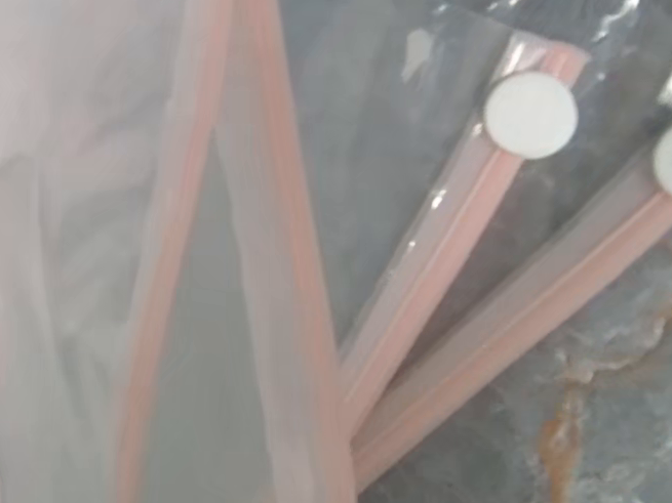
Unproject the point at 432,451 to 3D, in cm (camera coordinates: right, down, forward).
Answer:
(1.9, 4.2, 17.5)

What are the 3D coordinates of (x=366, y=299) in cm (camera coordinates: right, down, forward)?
(0.5, 1.0, 17.5)

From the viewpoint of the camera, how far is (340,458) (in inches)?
7.06

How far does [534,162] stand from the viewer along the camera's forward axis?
16.1 cm

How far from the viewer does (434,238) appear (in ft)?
0.554

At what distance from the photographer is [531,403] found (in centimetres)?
16.8

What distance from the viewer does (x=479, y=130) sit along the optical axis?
163 mm

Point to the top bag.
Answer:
(68, 311)

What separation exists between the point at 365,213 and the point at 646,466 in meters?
0.070

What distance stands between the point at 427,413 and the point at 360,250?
0.037 metres

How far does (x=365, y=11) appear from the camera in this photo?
0.168m

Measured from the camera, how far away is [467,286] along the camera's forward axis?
0.168 metres

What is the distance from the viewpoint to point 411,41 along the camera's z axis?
0.544 ft
